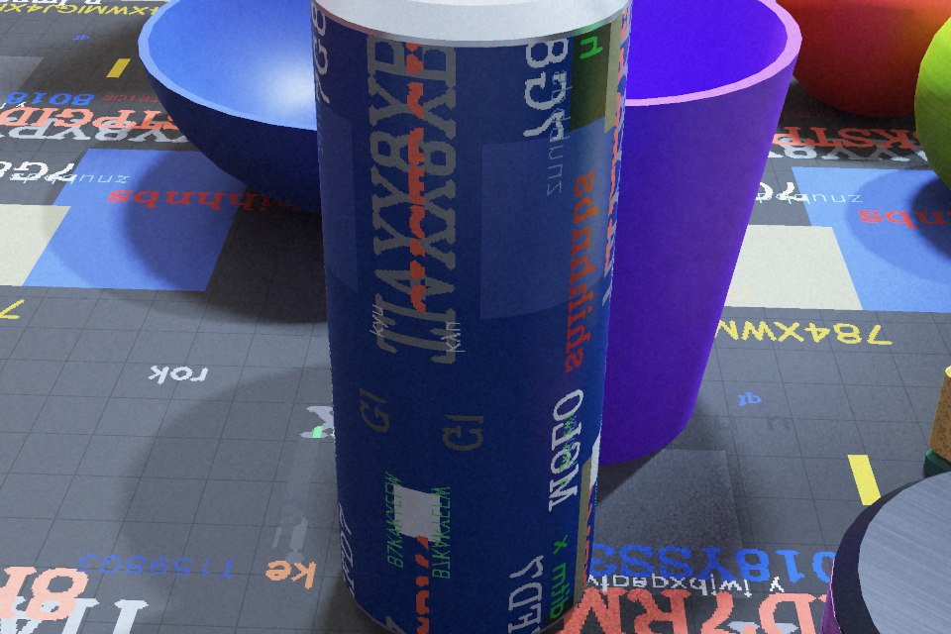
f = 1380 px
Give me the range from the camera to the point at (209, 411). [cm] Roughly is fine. approx. 34 cm
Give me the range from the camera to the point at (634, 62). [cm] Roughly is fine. approx. 34 cm
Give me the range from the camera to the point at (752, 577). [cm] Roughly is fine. approx. 30 cm
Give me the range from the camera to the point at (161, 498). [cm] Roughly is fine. approx. 32 cm
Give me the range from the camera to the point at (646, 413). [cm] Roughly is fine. approx. 32 cm
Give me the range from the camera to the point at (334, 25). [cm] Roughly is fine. approx. 21 cm
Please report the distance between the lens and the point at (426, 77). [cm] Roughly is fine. approx. 21 cm
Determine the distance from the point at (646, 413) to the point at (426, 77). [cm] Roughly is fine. approx. 14 cm
